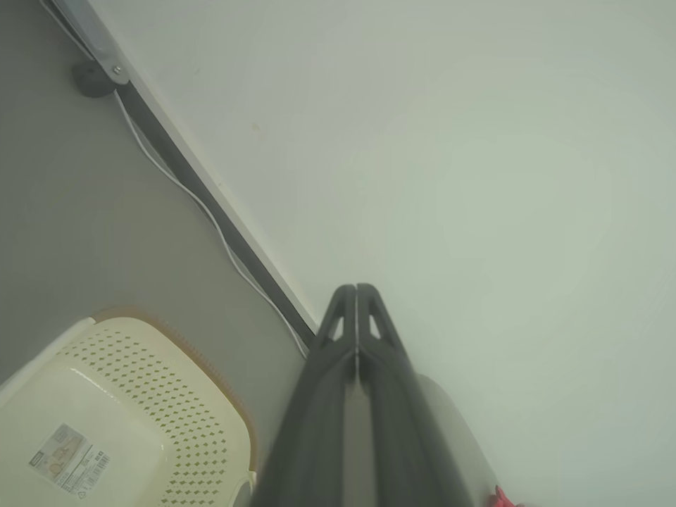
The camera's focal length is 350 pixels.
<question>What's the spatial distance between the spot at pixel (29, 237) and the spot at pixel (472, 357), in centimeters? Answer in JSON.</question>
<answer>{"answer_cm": 92.4}</answer>
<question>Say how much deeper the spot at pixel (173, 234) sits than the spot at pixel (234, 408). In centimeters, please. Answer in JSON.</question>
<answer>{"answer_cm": 21.5}</answer>
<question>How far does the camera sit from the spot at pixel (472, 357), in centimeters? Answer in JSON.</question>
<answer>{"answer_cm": 87.6}</answer>
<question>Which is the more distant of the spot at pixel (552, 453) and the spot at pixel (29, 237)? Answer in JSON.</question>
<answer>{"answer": "spot at pixel (552, 453)"}</answer>
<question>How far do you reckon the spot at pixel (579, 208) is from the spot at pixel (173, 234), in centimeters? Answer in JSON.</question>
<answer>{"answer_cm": 79.3}</answer>
